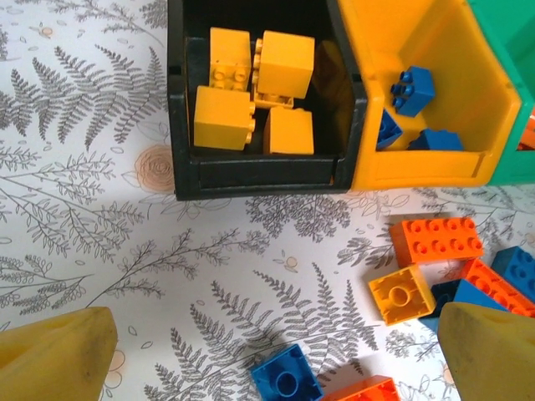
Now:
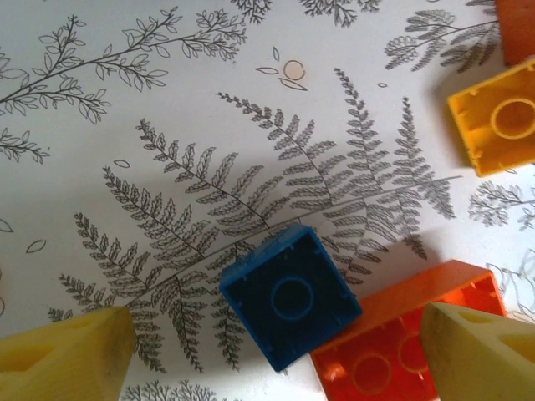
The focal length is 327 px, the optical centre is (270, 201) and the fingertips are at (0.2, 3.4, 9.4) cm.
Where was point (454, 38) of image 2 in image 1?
[371, 251]
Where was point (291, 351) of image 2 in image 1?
out of view
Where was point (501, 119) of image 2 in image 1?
[393, 295]
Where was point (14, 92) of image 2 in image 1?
[155, 261]
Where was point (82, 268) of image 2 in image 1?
[168, 361]
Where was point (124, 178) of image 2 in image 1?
[200, 310]
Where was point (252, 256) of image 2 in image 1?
[263, 361]
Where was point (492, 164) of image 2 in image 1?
[392, 319]
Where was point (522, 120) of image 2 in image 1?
[402, 297]
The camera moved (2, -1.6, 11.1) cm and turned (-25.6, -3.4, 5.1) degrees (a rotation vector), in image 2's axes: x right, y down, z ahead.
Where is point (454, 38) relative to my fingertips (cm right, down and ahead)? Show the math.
Match in image 1: (371, 251)
Lens distortion: small
Without the rotation = (371, 251) rotated by (25.6, 3.4, -5.1) degrees = (395, 90)
Parallax in x = 395 - 454 = -59 px
Pixels from centre = 395 - 270 = 125 px
Depth = (focal length × move right - pixels from centre × move ahead) / parallax = (327 × 2 - 125 × 11.1) / (-59) = (654 - 1387.5) / (-59) = -733.5 / (-59) = 12.4 cm
Right of the camera = (x - centre x) × depth / focal length = (454 - 270) × 12.4 / 327 = 7.0 cm
Down from the camera = (y - centre y) × depth / focal length = (38 - 201) × 12.4 / 327 = -6.2 cm
From the fingertips = (right, down, depth) - fingertips = (7.0, -6.2, 12.4) - (0.2, 3.4, 9.4) = (6.8, -9.6, 3.0) cm
Is that point where the fingertips would close? no
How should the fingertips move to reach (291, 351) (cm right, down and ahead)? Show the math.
Match in image 1: out of view, so can't triangulate
Depth by eye ≈ 9.6 cm
Right of the camera = (x - centre x) × depth / focal length = (291 - 270) × 9.6 / 327 = 0.6 cm
Down from the camera = (y - centre y) × depth / focal length = (351 - 201) × 9.6 / 327 = 4.4 cm
From the fingertips = (right, down, depth) - fingertips = (0.6, 4.4, 9.6) - (0.2, 3.4, 9.4) = (0.4, 1.0, 0.2) cm
Is that point where the fingertips would close? maybe
